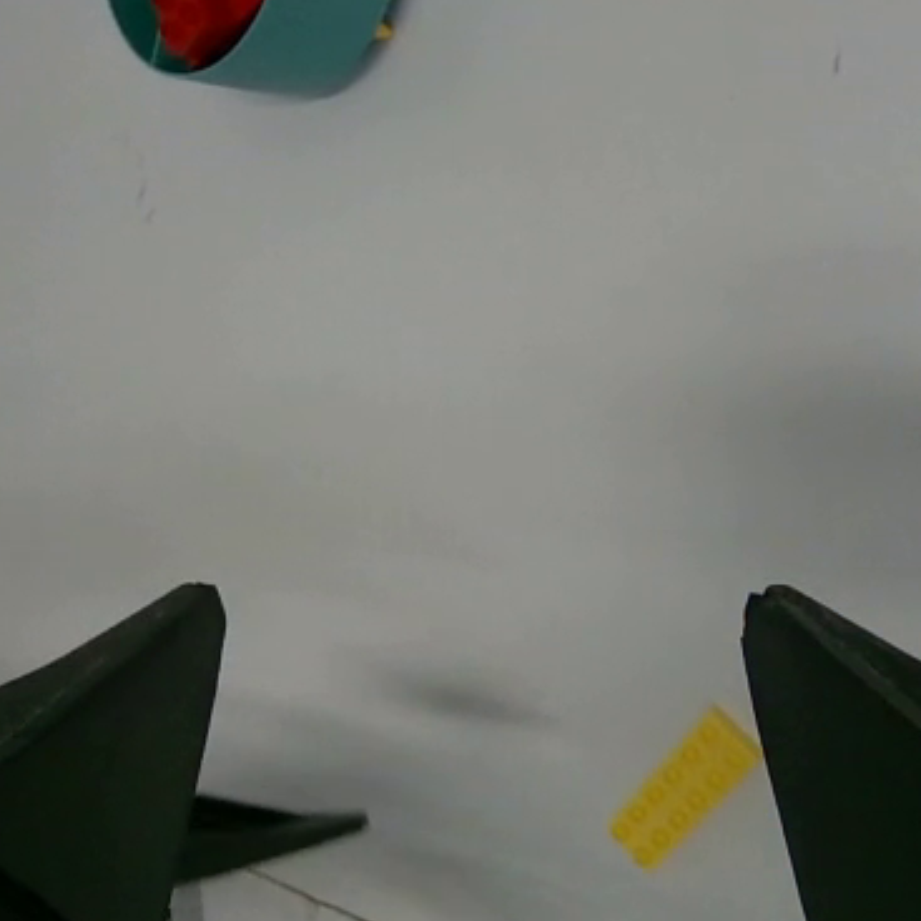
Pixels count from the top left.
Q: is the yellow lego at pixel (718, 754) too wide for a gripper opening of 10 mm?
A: yes
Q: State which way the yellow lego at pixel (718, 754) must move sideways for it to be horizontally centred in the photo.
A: left
